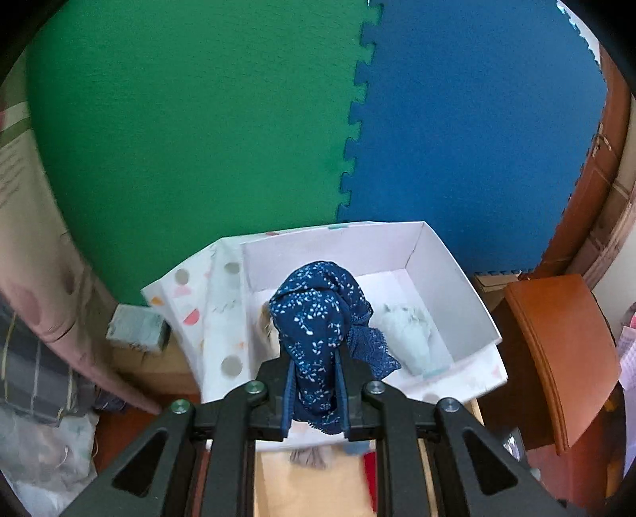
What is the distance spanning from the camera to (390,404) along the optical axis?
0.07m

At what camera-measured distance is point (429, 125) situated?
39.6 centimetres

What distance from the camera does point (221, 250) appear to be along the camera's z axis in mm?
471

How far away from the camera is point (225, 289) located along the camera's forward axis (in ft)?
1.36

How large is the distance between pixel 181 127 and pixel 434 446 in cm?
51.1

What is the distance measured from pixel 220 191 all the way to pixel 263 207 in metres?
0.10

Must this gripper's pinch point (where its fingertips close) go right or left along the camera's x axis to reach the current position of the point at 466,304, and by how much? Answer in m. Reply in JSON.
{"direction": "right", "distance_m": 0.225}

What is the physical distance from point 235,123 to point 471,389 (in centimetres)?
60.7

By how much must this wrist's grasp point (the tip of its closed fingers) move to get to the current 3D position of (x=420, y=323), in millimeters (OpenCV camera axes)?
(158, 41, 211)

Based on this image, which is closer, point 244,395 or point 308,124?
point 244,395

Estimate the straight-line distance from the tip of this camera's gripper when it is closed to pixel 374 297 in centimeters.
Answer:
31.4

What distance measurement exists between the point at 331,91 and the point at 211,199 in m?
0.31

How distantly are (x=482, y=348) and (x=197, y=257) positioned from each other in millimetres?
537

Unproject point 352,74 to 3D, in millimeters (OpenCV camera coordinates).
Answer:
(63, -346, 318)

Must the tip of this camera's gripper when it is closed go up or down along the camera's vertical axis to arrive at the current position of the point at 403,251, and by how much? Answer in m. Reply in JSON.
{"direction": "up", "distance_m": 0.076}

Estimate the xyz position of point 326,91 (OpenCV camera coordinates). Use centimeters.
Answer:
(1.9, -31.7, 34.1)

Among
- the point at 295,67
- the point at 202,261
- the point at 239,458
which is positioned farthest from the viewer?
the point at 202,261

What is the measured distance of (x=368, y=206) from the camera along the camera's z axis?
0.53m

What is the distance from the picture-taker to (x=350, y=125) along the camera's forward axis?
0.39 metres

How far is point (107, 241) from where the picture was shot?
445mm

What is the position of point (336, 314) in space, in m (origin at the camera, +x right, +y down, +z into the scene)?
(0.009, 0.019, 0.112)

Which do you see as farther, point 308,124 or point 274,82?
point 308,124

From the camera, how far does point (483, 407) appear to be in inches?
20.30

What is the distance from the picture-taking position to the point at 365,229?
1.242 ft

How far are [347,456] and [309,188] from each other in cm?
53.4

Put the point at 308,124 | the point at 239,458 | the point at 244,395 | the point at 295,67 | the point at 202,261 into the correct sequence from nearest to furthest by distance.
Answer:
the point at 239,458 < the point at 244,395 < the point at 295,67 < the point at 308,124 < the point at 202,261
